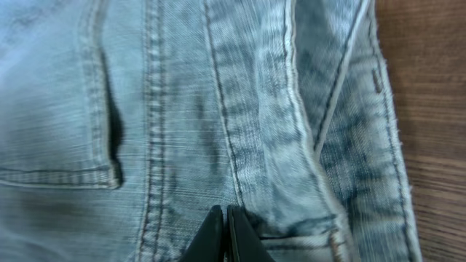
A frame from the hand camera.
Where do I need to move, side to side and up and down, to be pointing at the back pocket? Answer in a sentence. Answer: It needs 10.7 centimetres left and 0.7 centimetres up.
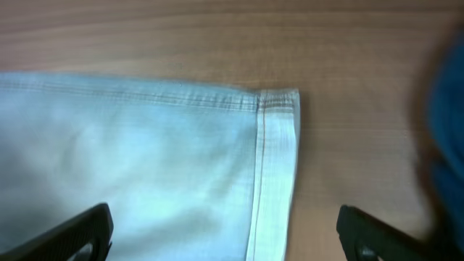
Where do I need to move, side to side and up and down, to be pointing at the dark blue cloth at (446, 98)? Answer in a sentence. Answer: It needs 16.5 centimetres right and 1.9 centimetres up.
